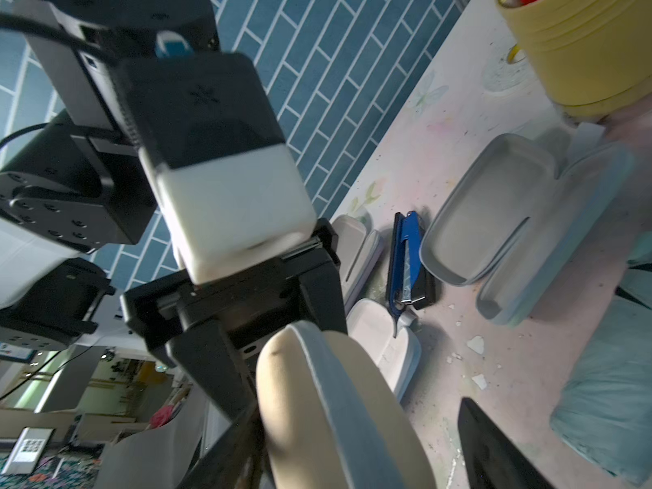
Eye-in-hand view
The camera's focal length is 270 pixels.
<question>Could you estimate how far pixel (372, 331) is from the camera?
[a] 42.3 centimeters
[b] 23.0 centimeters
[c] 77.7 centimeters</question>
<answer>a</answer>
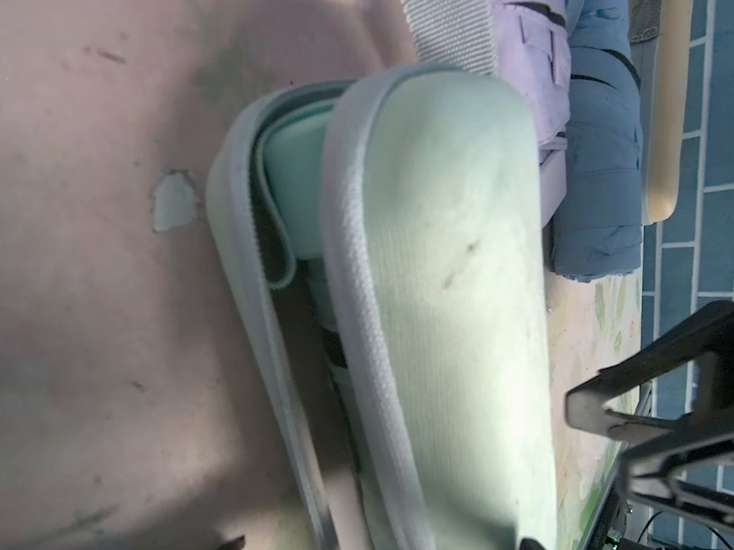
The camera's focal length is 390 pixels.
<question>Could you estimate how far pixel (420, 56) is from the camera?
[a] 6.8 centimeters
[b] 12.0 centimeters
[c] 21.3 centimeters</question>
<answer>b</answer>
